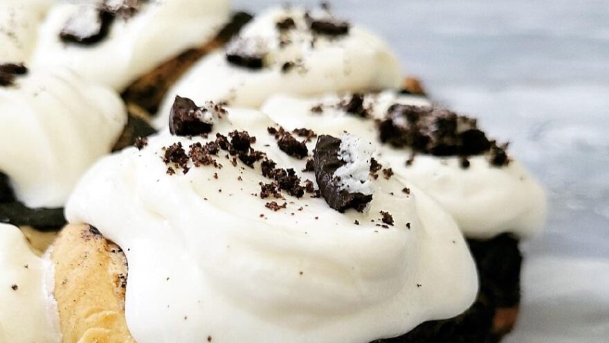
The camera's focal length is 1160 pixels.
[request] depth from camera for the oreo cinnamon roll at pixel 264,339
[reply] 175 mm.
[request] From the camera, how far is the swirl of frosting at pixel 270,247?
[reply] 173 mm.
